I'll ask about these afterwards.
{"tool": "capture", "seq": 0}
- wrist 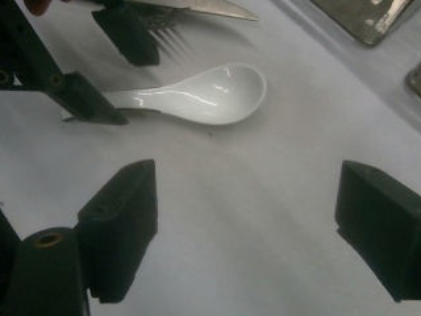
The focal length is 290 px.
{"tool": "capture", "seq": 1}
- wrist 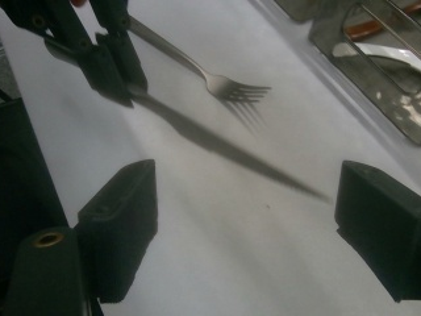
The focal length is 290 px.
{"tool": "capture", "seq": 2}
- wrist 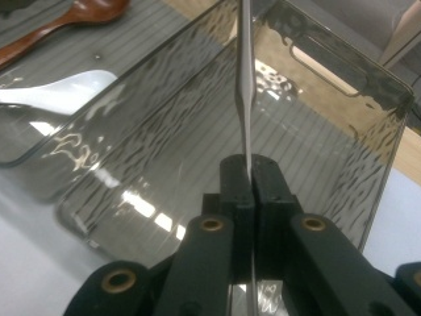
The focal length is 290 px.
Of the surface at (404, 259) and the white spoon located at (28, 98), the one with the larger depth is the surface at (404, 259).
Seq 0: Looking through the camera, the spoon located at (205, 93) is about 19.9 centimetres away.
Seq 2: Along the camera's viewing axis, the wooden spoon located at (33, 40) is 25.7 centimetres out.
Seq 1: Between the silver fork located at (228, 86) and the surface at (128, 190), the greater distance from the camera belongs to the silver fork located at (228, 86).
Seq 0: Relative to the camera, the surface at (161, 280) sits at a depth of 16.5 centimetres.
